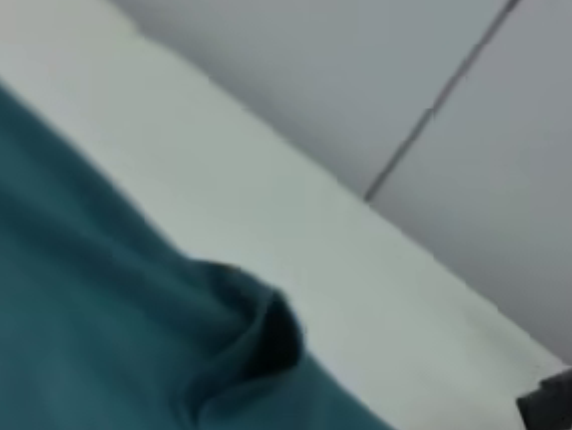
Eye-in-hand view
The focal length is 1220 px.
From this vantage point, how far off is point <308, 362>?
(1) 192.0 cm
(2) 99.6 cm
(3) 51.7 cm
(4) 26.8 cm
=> 3
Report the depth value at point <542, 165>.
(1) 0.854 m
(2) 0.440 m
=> 1
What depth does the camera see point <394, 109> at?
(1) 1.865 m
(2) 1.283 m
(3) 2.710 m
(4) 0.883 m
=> 4
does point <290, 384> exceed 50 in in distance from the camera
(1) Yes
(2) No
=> 2
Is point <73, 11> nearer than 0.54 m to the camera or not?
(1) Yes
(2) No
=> 2
